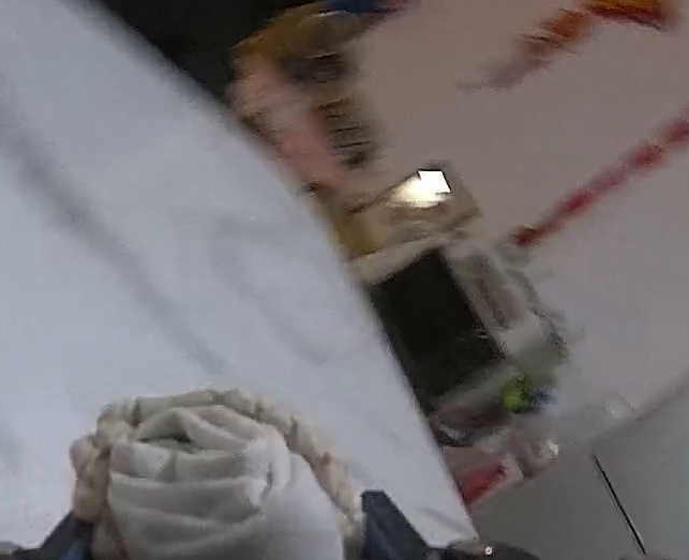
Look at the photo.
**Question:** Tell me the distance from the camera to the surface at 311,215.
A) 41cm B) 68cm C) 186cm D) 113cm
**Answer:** B

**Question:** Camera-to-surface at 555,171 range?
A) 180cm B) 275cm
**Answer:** B

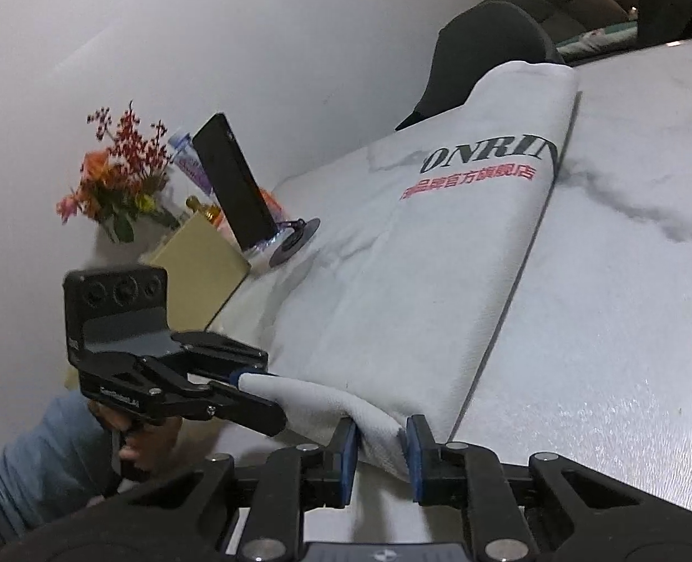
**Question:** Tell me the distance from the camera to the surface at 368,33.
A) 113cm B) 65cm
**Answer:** A

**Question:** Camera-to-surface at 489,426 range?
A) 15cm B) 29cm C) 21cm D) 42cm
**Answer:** A

